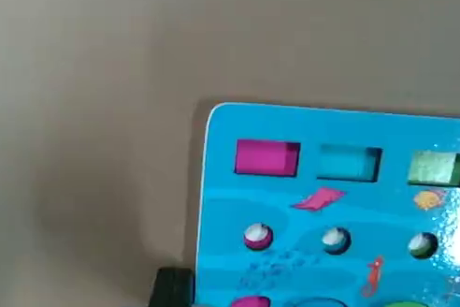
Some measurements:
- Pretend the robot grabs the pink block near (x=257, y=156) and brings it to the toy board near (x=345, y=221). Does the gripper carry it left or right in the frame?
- Right
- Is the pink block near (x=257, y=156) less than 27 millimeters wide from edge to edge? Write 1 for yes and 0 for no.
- 1
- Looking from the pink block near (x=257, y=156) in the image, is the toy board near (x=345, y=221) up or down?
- Down
